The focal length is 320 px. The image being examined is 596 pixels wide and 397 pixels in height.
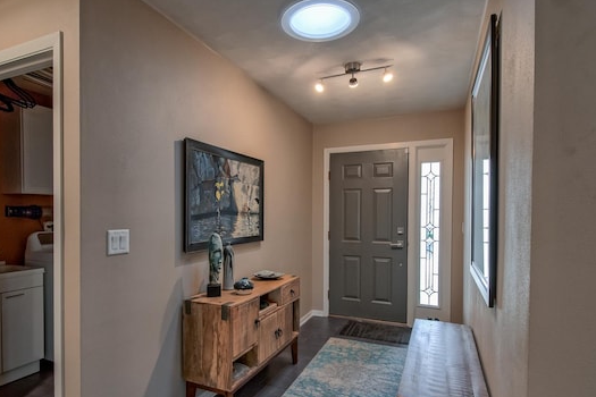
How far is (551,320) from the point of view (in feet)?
2.59

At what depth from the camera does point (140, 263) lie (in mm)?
1699

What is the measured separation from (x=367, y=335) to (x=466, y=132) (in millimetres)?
2275

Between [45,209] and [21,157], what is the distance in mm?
546

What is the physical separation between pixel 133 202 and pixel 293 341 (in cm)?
177

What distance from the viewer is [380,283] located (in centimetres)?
380

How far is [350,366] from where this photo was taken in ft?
8.69

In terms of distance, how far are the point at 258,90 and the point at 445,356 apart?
245 centimetres

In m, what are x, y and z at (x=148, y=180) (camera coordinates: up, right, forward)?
(0.09, -0.82, 1.77)

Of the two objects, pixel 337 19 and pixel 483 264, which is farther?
pixel 337 19

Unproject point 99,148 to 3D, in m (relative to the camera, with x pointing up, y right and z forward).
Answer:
(0.23, -0.93, 1.51)

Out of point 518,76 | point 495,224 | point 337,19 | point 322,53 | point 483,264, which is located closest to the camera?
point 518,76

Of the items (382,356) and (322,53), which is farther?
(382,356)

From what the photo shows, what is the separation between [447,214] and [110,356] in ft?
10.9

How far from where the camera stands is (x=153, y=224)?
180cm

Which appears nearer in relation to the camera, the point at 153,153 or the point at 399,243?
the point at 153,153

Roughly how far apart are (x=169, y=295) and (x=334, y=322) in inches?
94.7

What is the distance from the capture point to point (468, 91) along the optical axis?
2.99 m

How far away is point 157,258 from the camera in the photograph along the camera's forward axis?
1.81m

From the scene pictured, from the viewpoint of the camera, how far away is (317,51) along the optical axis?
2293 millimetres

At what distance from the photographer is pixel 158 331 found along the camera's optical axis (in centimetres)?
180

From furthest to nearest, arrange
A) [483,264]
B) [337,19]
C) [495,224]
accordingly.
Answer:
[337,19] > [483,264] > [495,224]

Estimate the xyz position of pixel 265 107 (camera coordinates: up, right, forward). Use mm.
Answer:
(833, -305, 3013)
